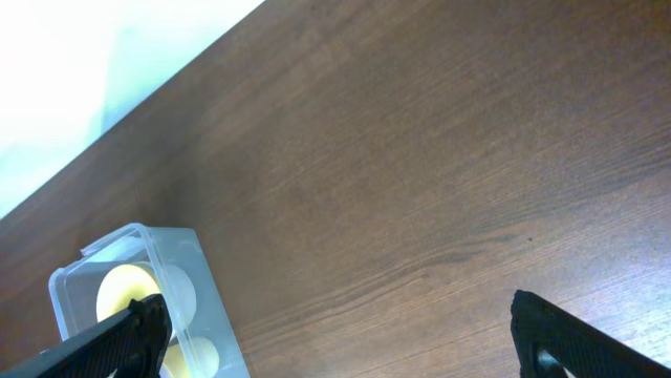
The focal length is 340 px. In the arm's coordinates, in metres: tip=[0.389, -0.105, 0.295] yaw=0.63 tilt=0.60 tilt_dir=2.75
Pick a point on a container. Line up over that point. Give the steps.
Container: pixel (164, 248)
Where the gripper would land: (425, 239)
Offset right in the picture ≈ -0.303 m
Offset up in the picture ≈ -0.017 m
Picture right, in the arm's axes = (cos(yaw), sin(yaw)) = (cos(0.63), sin(0.63)) = (0.808, 0.589)
Picture up, in the arm's axes = (-sin(yaw), cos(yaw)) = (-0.589, 0.808)
Move = offset right · picture right + offset up · picture up = -0.303 · (0.808, 0.589) + (-0.017) · (-0.589, 0.808) = (-0.235, -0.192) m
New position = tip + move = (0.389, -0.105) + (-0.235, -0.192) = (0.154, -0.297) m
Distance to move = √((-0.235)² + (-0.192)²) = 0.303 m
Lined up before the move (within 0.02 m)? 0.303 ≥ 0.02, so no
